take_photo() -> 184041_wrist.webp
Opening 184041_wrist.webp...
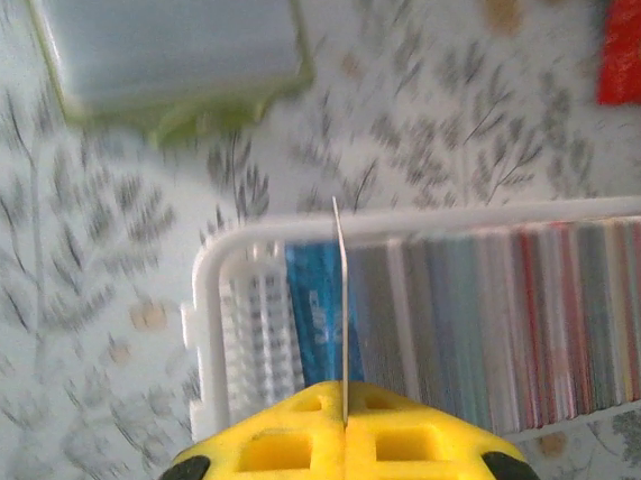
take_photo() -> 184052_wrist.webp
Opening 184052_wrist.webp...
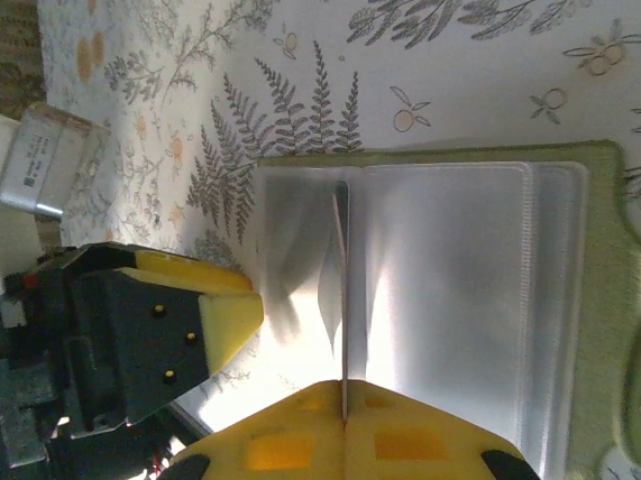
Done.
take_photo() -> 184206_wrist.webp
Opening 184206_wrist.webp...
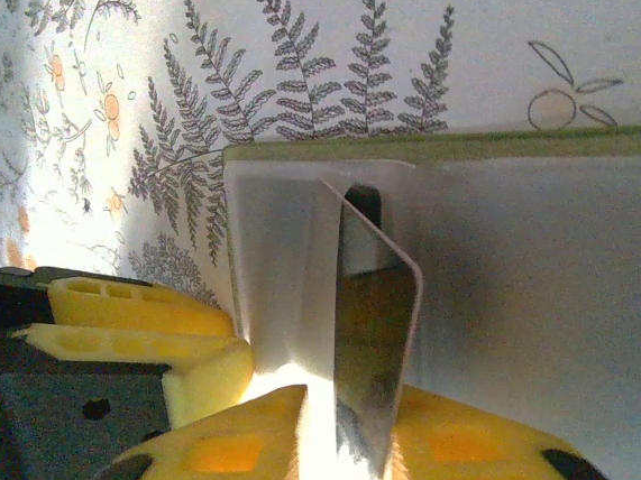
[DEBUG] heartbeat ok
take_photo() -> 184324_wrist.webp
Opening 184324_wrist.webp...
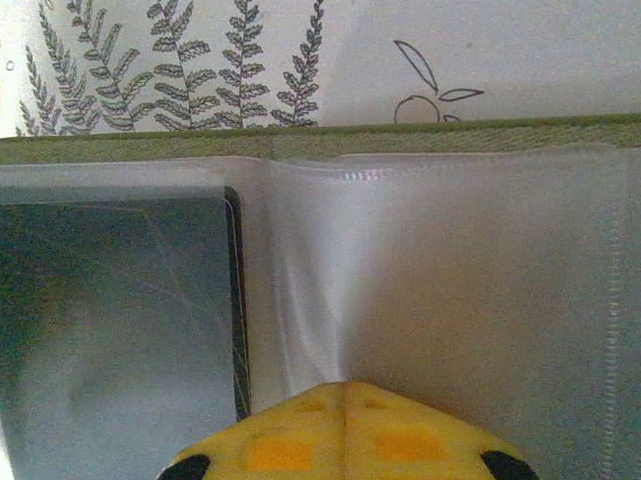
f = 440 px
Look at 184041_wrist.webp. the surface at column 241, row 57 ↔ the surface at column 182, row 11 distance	3 centimeters
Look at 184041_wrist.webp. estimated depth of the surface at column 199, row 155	19 centimeters
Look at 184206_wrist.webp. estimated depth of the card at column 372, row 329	9 centimeters
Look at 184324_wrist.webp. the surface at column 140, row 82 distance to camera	12 centimeters
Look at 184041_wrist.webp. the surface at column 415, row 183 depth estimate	22 centimeters
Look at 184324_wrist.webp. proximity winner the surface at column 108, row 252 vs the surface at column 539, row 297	the surface at column 539, row 297
